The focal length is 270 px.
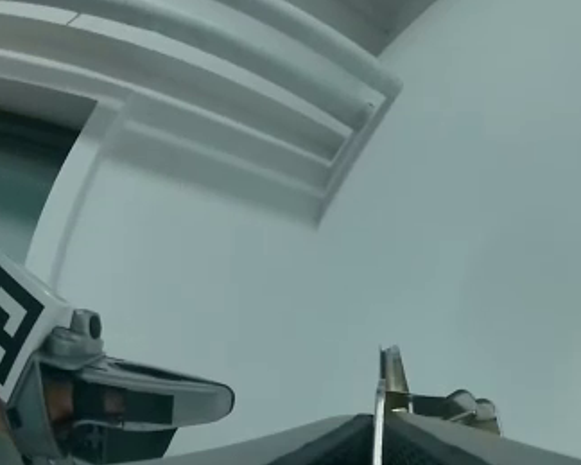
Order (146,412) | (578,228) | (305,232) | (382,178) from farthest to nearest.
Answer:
(305,232) > (382,178) > (578,228) > (146,412)

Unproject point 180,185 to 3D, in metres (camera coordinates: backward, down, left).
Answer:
(-1.137, -0.190, 0.446)

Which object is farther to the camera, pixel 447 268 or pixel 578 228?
pixel 447 268

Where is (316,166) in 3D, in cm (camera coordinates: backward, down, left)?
(-138.1, -33.4, -12.1)

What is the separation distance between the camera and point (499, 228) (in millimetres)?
368

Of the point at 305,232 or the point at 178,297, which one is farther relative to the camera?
the point at 305,232

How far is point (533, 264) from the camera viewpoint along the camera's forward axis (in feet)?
0.943

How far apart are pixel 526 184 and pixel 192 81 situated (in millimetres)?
1321

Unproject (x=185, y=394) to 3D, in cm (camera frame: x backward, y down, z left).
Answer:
(-16.5, 10.2, 7.6)

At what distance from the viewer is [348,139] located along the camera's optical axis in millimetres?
1261

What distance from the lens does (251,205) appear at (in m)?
1.216

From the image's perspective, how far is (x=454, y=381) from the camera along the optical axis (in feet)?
1.135

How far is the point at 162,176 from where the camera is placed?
3.679 ft

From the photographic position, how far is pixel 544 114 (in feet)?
1.109

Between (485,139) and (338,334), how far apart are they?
64.4cm

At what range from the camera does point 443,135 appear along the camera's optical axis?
60.2cm

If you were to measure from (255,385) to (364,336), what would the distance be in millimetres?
602

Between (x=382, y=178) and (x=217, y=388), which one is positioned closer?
(x=217, y=388)

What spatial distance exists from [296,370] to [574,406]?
2.956 feet

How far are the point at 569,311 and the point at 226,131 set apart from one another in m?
1.350

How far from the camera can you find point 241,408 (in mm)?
962

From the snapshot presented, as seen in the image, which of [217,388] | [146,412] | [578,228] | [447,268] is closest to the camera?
[146,412]

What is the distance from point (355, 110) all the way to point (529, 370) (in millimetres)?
1132
